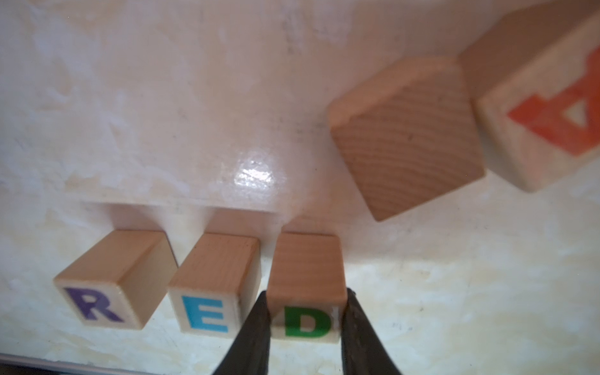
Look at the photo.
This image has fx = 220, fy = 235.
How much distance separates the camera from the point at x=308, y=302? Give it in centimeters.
7.8 centimeters

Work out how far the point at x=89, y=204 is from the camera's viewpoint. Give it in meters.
0.109 meters

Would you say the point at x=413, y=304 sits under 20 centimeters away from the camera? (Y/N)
Y

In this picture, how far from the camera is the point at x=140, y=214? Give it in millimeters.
109 millimeters

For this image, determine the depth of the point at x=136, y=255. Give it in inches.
3.9 inches

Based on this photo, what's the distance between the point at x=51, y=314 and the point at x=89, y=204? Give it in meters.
0.114 meters

